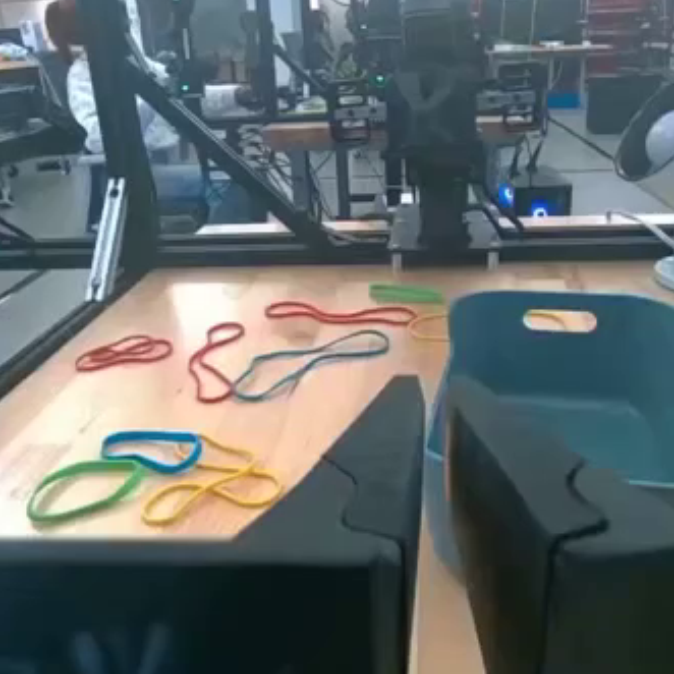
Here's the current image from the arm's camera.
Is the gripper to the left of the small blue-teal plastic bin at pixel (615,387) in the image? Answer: yep
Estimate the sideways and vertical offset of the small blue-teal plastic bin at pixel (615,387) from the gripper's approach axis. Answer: right by 15.4 centimeters; down by 14.4 centimeters
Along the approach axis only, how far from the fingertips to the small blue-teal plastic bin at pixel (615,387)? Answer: 29.9 centimeters
